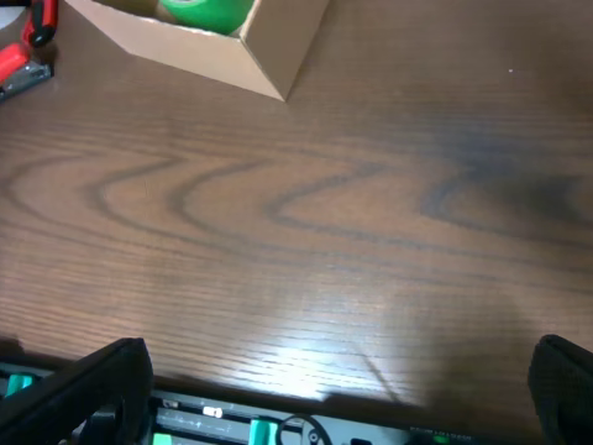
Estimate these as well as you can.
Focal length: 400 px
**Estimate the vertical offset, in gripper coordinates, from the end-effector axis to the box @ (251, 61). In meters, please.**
In the tool frame, the vertical correction needed to align with the box @ (251, 61) is 0.055 meters up.

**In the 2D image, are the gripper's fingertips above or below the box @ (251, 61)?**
In the 2D image, the gripper's fingertips are below the box @ (251, 61).

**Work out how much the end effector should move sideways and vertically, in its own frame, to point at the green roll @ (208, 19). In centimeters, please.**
In the end effector's frame, pointing the fingers straight at the green roll @ (208, 19) calls for a shift of 11.4 centimeters to the left and 8.7 centimeters up.

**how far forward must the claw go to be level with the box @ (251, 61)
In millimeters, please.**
Approx. 261 millimeters.

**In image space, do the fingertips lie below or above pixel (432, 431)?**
In the picture, the fingertips are above pixel (432, 431).

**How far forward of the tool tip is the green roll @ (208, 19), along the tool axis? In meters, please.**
0.313 meters ahead.

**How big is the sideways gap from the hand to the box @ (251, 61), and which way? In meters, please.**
Close to 0.068 meters to the left.

